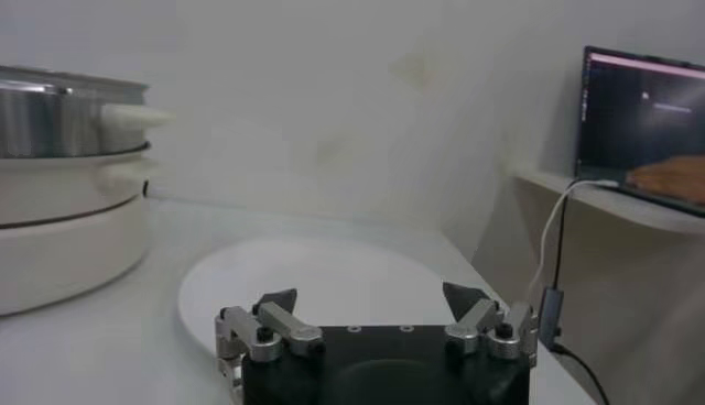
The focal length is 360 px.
From the viewpoint of this photo, the white plate at (321, 281) is 0.471 m away.
Between point (596, 44) and the steamer at (66, 187), the one more in the foreground is the steamer at (66, 187).
Going straight from the white plate at (321, 281) to point (672, 152) covers 0.730 m.
Relative to the camera, point (464, 122) sits at a depth of 0.729 m.
From where the picture was taken, point (227, 164) is about 0.718 m away.
For point (641, 321) versus point (671, 45), closer to the camera is point (671, 45).
